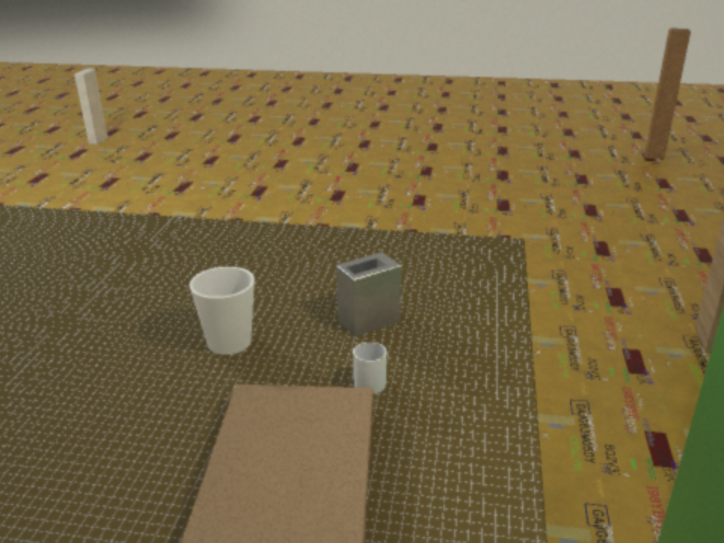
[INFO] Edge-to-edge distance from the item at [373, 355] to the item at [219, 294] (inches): 5 inches
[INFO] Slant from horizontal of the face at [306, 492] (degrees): 0°
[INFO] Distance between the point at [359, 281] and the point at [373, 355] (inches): 4 inches
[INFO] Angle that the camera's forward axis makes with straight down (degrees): 61°
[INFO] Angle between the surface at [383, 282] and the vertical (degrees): 0°
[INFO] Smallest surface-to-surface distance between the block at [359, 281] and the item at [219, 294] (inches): 4 inches
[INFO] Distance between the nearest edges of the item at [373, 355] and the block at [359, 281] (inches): 3 inches
